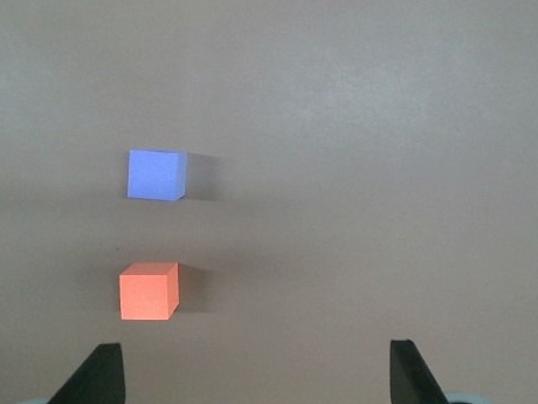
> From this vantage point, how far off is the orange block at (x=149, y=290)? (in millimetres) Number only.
583
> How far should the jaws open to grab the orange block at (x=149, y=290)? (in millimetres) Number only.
79
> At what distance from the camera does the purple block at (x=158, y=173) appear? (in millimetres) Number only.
557
